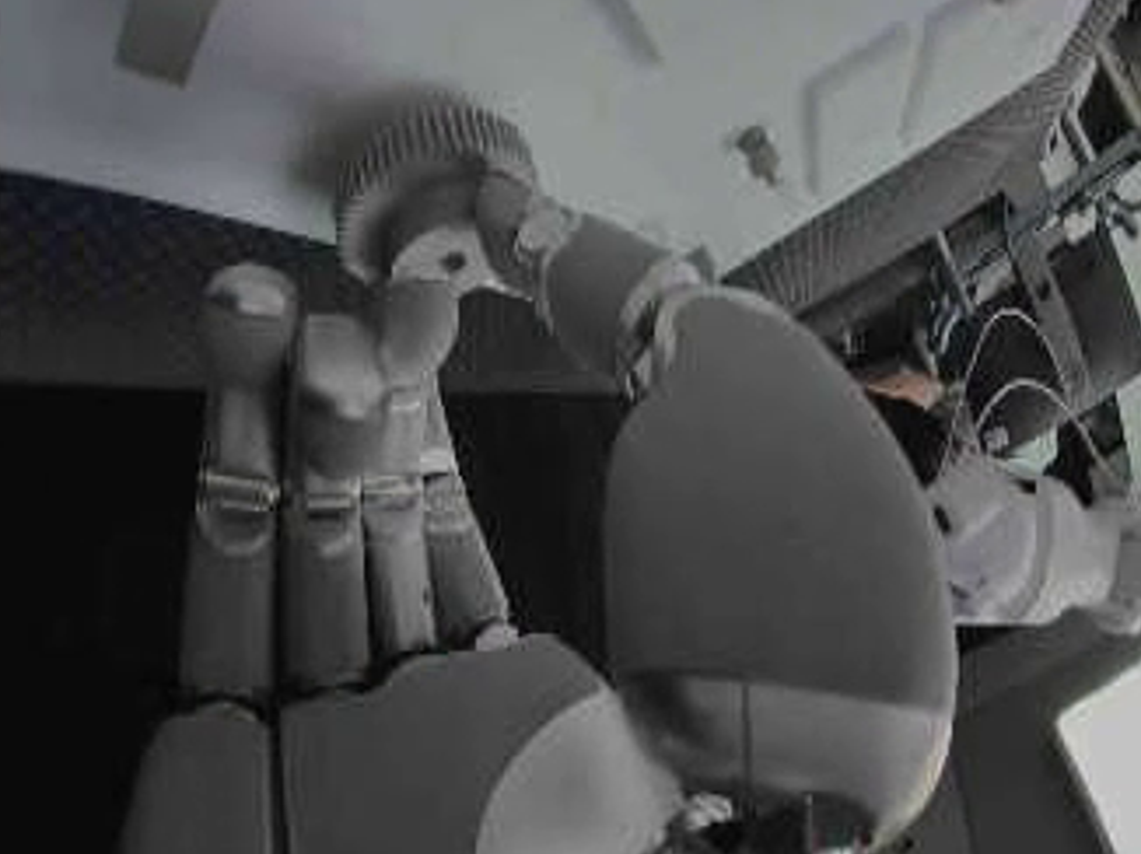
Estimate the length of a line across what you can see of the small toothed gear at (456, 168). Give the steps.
Actual span ≈ 5.4 cm
Edges: (336, 220), (523, 140)
Span in the image = √((523 − 336)² + (220 − 140)²) = 203 px
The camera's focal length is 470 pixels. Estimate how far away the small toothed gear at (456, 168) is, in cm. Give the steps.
Depth = focal length × actual span ÷ span in the image = 470 × 5.4 ÷ 203 = 12.5 cm
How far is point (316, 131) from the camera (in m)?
0.11
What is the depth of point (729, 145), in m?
0.19
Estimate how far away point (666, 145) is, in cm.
17.4
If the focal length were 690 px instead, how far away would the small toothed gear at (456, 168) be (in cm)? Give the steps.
Depth = focal length × actual span ÷ span in the image = 690 × 5.4 ÷ 203 = 18.4 cm
